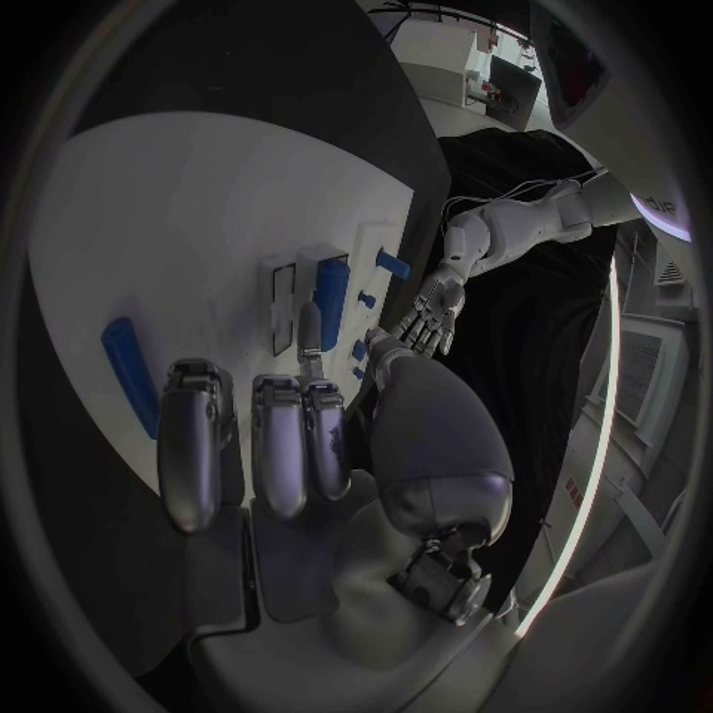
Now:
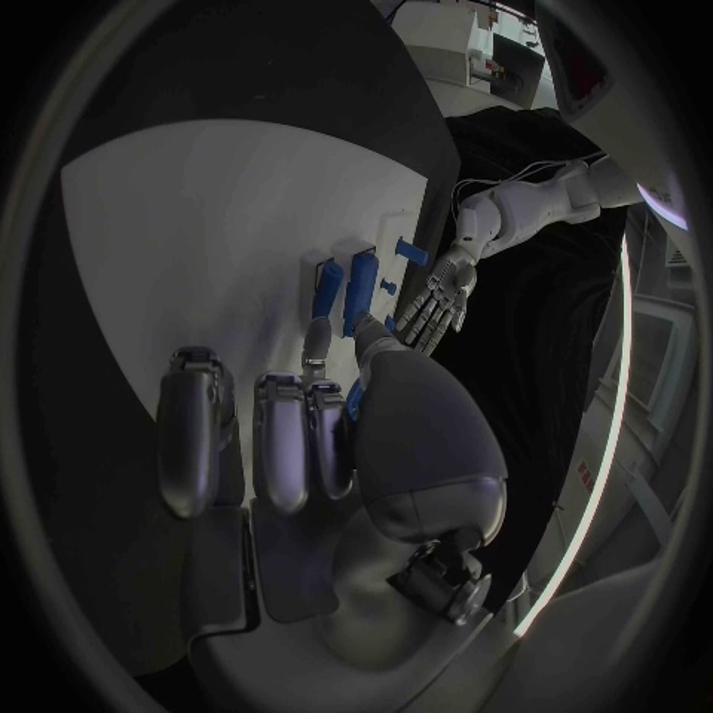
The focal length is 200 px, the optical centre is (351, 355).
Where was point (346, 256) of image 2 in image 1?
[311, 262]
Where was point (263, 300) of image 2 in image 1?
[215, 305]
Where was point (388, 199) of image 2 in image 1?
[368, 207]
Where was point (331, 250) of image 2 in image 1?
[296, 255]
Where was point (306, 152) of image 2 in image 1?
[268, 146]
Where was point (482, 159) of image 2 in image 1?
[473, 180]
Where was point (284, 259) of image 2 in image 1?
[240, 261]
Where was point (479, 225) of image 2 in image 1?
[467, 243]
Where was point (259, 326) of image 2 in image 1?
[211, 332]
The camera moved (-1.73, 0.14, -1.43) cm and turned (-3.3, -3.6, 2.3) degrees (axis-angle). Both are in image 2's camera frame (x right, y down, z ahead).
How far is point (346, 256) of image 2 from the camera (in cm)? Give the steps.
Match in image 1: (311, 262)
Lens distortion: too large to triangulate
Depth by eye ≈ 16.1 cm
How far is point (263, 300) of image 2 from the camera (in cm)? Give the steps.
Match in image 1: (215, 305)
Lens distortion: too large to triangulate
Depth by eye ≈ 11.2 cm
